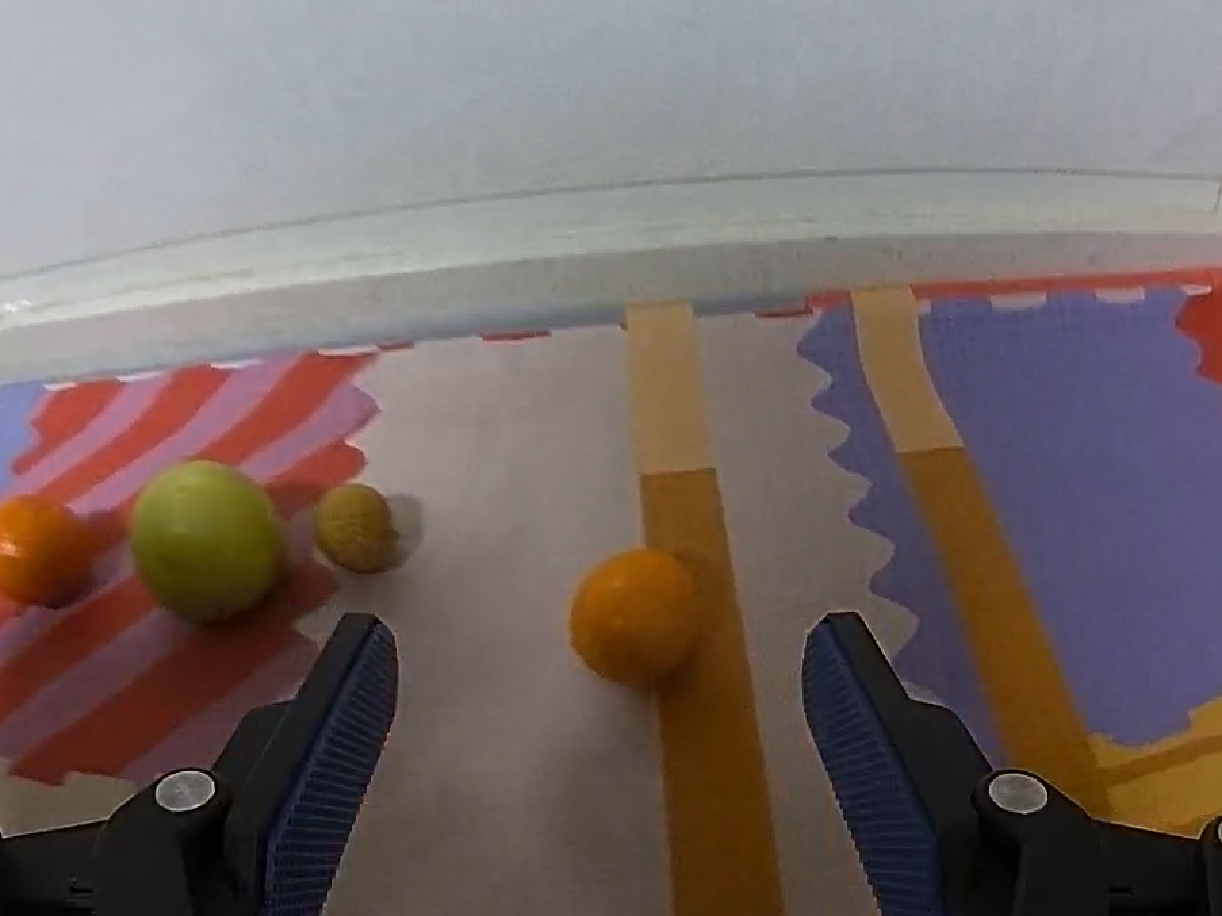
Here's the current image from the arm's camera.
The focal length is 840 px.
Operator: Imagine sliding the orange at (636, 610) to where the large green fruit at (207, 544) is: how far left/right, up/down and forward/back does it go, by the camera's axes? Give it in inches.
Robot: left 4.8 inches, up 0.4 inches and forward 0.8 inches
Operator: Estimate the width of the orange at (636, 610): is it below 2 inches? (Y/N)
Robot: Y
